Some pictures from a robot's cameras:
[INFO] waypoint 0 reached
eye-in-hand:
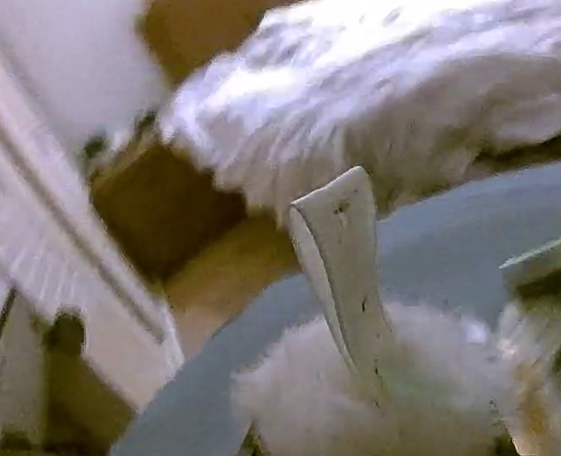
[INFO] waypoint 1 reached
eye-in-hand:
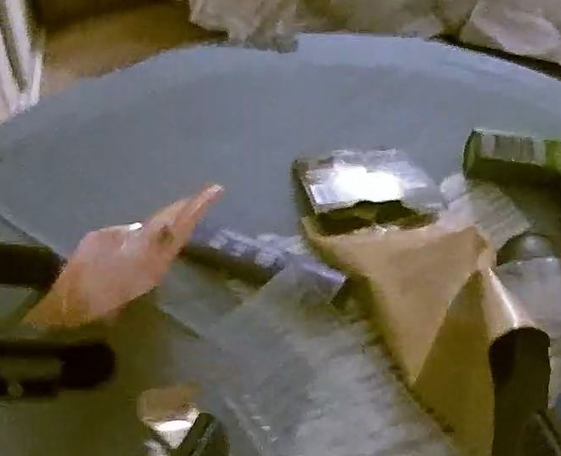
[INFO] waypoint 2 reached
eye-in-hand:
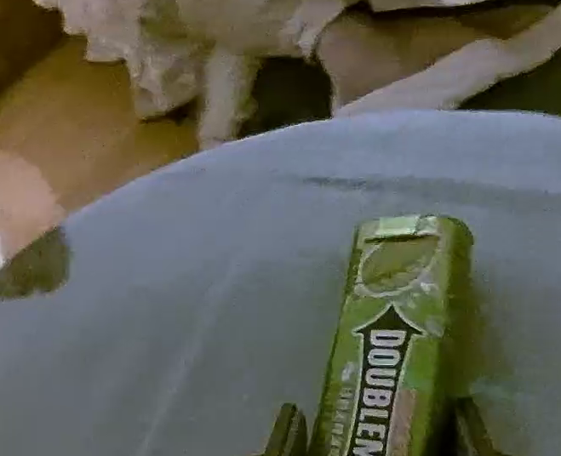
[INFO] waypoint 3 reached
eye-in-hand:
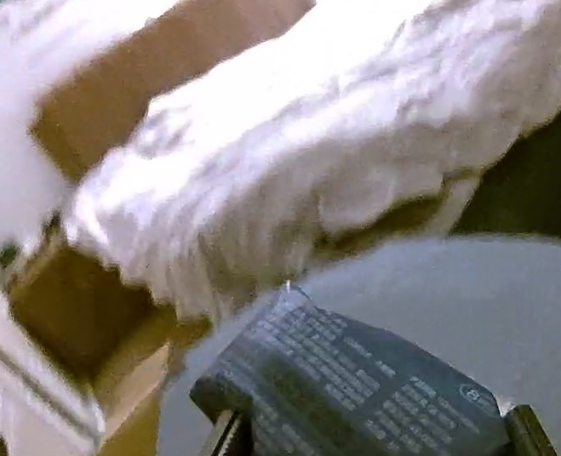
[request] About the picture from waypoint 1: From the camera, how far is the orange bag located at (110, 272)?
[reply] Approximately 0.6 ft.
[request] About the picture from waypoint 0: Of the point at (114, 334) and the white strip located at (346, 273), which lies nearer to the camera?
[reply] The white strip located at (346, 273), I think.
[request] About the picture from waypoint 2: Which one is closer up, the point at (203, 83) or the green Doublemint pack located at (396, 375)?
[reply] The green Doublemint pack located at (396, 375), by the look of it.
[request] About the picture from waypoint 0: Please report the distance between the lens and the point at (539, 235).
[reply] Estimated at 1.0 ft.
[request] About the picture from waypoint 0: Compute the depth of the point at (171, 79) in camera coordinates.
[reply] It's 7.9 ft away.
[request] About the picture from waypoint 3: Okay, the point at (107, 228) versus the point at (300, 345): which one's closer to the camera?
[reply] That's the point at (300, 345).
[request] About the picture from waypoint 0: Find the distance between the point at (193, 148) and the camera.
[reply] The camera is 6.5 ft from the point at (193, 148).
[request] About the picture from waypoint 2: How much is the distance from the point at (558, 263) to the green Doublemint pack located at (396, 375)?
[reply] I get 0.2 ft.
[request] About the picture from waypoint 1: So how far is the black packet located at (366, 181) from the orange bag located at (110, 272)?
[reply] Close to 0.4 ft.
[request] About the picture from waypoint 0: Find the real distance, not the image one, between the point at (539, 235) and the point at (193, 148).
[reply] Estimated: 5.8 ft.
